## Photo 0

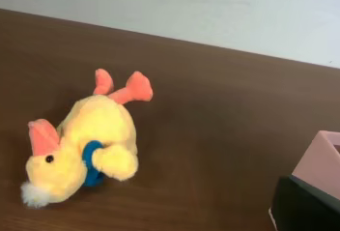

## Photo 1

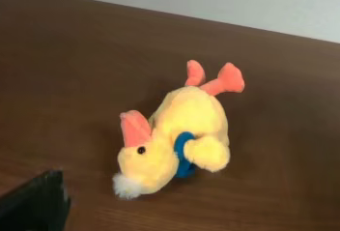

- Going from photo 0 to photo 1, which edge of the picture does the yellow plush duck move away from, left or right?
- left
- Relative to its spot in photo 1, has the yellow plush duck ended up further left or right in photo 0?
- left
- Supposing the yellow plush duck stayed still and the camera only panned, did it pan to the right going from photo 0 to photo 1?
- no
